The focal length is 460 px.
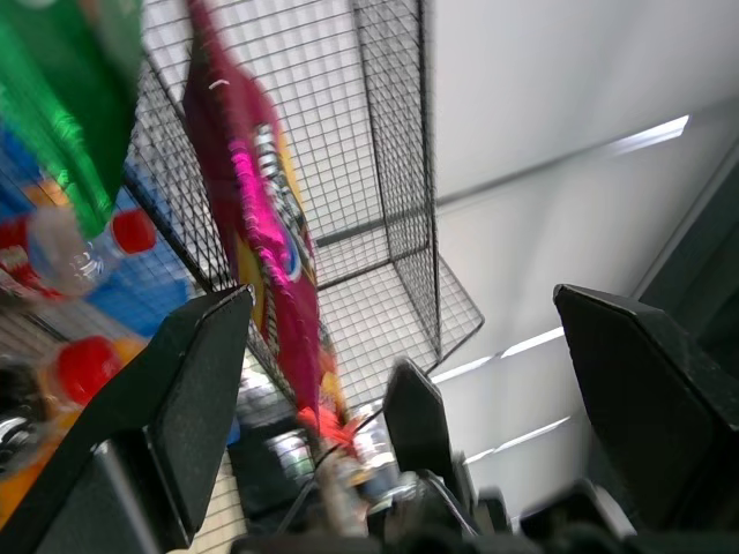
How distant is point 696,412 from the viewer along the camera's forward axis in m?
0.062

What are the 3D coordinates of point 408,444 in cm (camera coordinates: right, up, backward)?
(1.9, -8.3, -22.6)

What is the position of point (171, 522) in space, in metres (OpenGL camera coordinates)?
(-0.030, -0.036, -0.067)

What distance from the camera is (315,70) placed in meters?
0.775

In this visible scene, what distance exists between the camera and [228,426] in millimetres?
86

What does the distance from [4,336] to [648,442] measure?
411mm

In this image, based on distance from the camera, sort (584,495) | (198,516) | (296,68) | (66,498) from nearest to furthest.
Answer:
(66,498)
(198,516)
(584,495)
(296,68)

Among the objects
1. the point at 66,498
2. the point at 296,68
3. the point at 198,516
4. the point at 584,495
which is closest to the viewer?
the point at 66,498

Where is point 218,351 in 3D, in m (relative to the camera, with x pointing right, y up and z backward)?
(-0.027, -0.013, -0.081)

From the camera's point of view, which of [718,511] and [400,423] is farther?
[400,423]

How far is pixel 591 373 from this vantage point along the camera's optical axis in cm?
9.4

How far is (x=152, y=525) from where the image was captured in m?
0.065

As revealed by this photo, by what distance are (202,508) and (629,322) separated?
0.078 meters

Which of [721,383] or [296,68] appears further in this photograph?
[296,68]

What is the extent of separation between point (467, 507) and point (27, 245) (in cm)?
29.1

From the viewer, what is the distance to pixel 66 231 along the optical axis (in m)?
0.285

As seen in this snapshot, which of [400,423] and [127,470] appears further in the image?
[400,423]

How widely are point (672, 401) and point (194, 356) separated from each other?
0.073 m

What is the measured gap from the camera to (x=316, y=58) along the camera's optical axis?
2.485 ft

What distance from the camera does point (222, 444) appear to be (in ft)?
0.273

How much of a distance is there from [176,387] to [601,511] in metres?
0.190

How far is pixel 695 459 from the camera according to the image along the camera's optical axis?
2.49 inches
